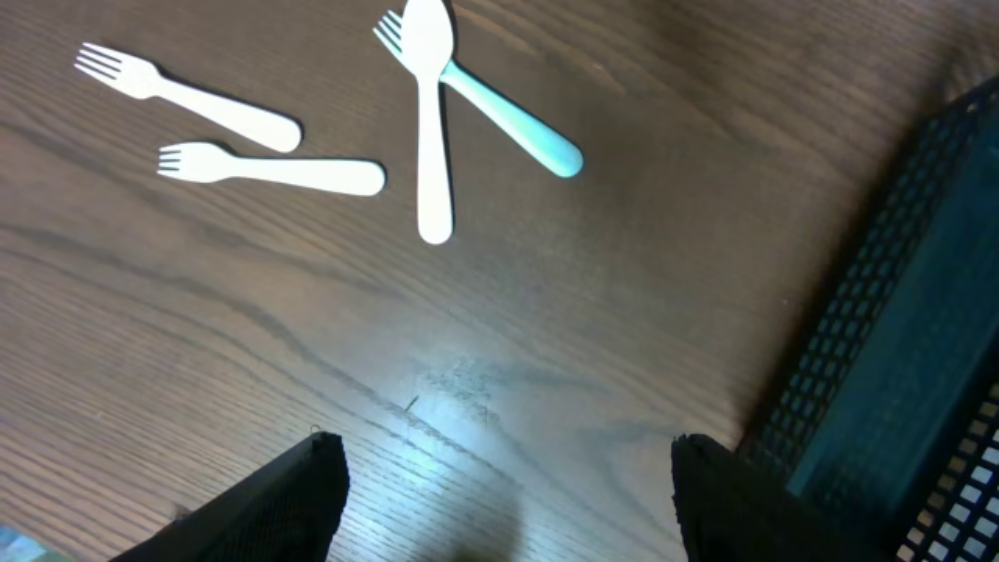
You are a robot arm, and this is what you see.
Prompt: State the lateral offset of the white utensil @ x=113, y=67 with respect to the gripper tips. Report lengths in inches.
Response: Maybe 10.7 inches to the left.

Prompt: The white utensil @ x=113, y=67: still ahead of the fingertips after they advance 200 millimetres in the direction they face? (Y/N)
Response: Y

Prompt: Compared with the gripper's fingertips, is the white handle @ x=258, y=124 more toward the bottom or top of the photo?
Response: The white handle @ x=258, y=124 is closer to the top edge than the gripper's fingertips.

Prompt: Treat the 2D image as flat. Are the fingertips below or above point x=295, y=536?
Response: The fingertips appear above point x=295, y=536 in the 2D image.

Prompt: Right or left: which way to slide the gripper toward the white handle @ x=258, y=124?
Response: That's left.

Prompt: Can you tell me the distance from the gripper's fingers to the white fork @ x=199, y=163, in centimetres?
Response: 34.5 centimetres in a straight line.

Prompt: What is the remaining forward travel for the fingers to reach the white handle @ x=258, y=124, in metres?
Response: Roughly 0.283 metres.

